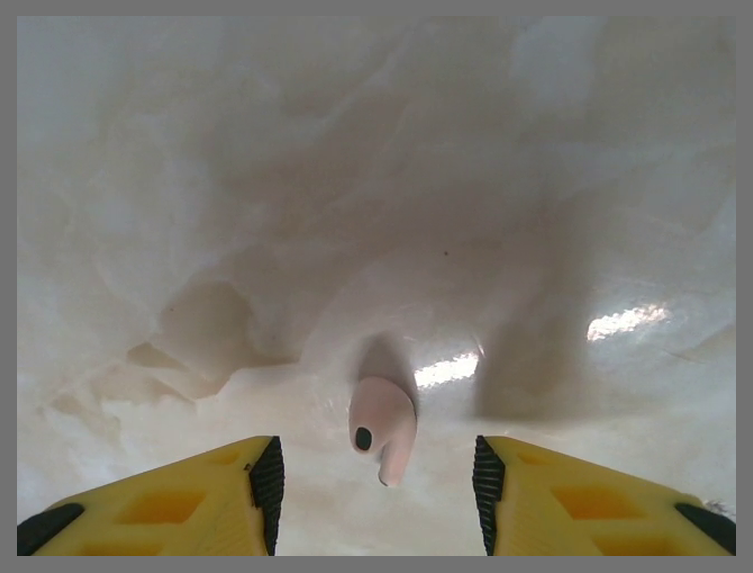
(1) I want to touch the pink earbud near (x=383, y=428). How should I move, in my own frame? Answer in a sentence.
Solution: In the end effector's own frame, reaching the pink earbud near (x=383, y=428) takes a move of 0.1 cm right, 0.8 cm up and 0.1 cm forward.
